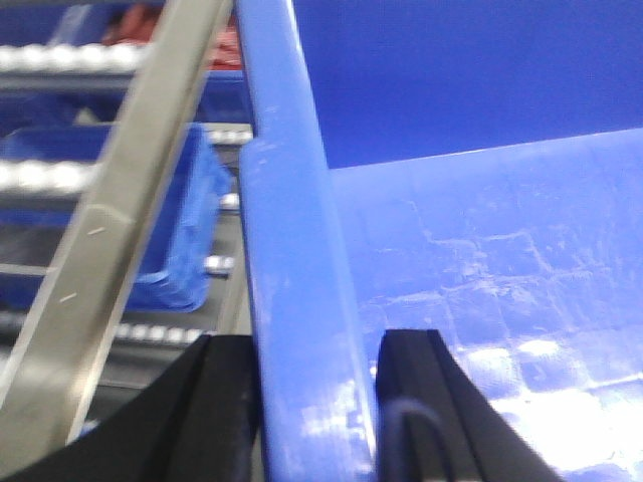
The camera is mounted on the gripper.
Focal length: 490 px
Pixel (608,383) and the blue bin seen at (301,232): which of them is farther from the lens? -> pixel (608,383)
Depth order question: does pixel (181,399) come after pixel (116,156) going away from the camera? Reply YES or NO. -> NO.
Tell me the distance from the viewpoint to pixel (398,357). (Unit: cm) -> 9.4
